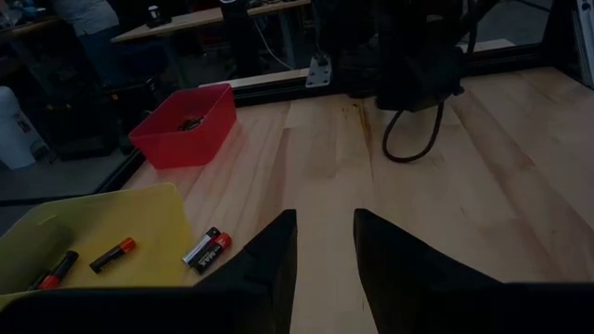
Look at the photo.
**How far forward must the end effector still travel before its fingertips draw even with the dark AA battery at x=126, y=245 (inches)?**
Approximately 7.8 in.

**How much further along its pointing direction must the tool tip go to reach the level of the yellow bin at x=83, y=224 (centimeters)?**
Approximately 22.3 cm.

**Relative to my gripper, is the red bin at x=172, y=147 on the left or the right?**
Left.

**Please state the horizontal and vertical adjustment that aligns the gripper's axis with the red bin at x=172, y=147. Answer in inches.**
Left 8.3 in / down 2.9 in.

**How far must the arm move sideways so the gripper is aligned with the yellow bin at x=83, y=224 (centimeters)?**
Left 27.5 cm.

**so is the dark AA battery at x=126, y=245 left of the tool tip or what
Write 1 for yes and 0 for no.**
1

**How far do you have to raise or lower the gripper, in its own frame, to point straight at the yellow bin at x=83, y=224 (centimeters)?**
Down 13.2 cm.

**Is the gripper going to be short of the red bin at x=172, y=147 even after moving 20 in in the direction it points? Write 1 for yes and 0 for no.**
0

